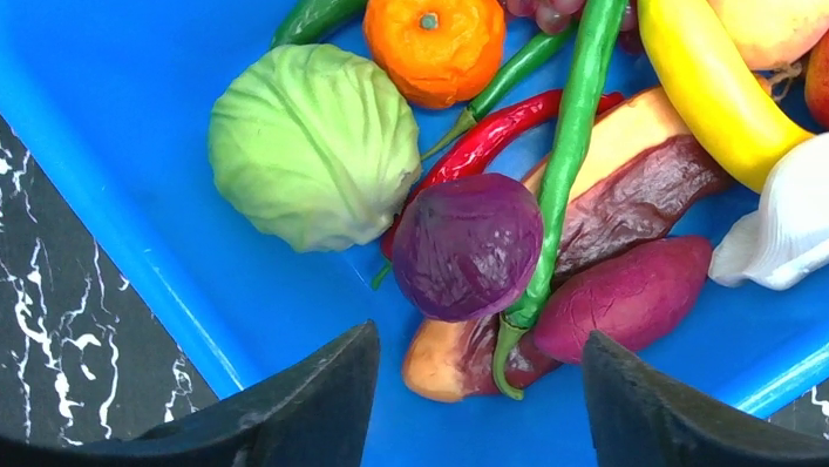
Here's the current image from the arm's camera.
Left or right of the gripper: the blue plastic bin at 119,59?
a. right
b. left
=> b
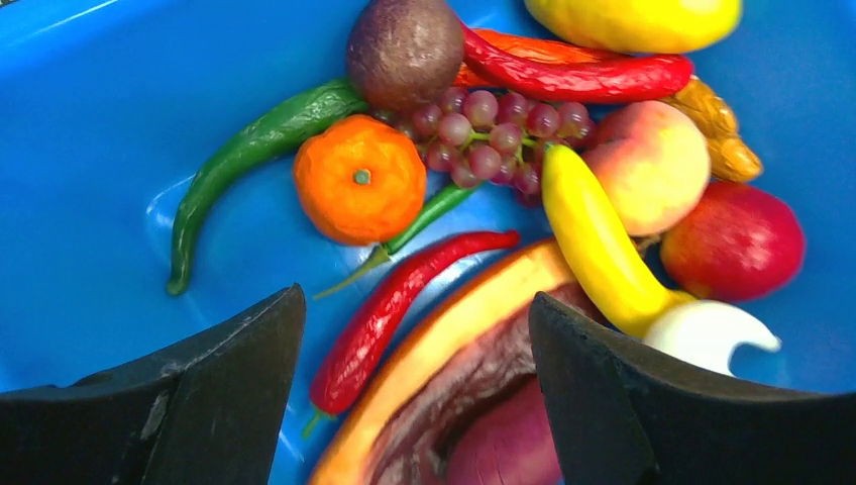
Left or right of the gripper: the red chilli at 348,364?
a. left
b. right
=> a
